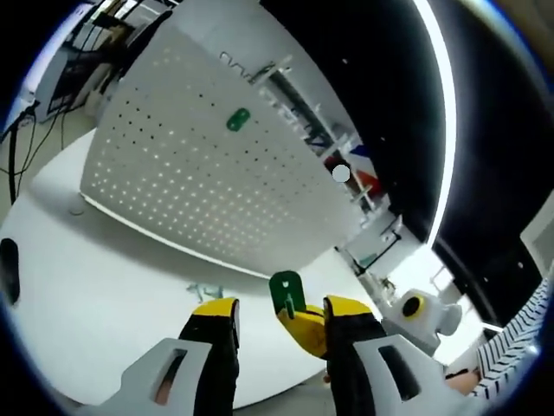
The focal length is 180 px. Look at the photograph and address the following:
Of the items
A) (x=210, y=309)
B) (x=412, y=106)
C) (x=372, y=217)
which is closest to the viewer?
(x=210, y=309)

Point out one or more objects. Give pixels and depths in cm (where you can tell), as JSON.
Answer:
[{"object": "dark mouse", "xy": [8, 269]}, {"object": "green plate", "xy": [236, 119], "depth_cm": 27.2}, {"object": "white pegboard", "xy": [190, 172], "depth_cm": 30.1}, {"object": "white table", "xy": [105, 286]}]

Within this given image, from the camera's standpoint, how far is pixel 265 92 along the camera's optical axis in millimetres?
1844

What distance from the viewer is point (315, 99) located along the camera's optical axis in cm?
259.3

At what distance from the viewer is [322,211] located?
0.487 metres

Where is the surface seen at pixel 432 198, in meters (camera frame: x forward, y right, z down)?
(2.843, 3.183, -0.280)

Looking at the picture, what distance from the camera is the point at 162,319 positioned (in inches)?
9.27

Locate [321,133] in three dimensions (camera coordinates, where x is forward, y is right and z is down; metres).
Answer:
(2.765, 0.689, -1.298)

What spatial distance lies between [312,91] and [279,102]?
38.44 inches

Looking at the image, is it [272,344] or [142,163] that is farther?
[272,344]

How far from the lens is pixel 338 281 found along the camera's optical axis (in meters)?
1.238

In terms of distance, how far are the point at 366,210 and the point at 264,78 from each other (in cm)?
382.3

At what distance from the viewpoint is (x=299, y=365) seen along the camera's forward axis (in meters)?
0.372

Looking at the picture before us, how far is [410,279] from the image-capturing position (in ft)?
12.255

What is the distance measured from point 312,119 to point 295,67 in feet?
3.026

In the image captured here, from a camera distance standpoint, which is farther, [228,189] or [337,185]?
[337,185]

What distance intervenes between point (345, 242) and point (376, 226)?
1.054 metres

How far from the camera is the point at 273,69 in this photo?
165.9 centimetres
